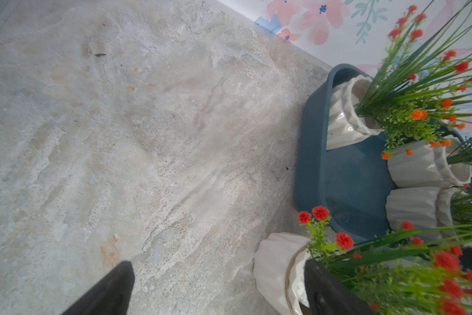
Alignment to the white pot seen at (349, 131), two components please: lateral and vertical. Use millimeters.
=> Right 192 mm, up 9 mm.
Along the hand's own axes, what displacement gets it to the potted gypsophila seen at (424, 288) (millimeters)?
=> Right 119 mm, down 18 mm, forward 1 mm.
Need depth of the white pot seen at (349, 131) from the camera. Use millimeters.
=> About 267 mm.
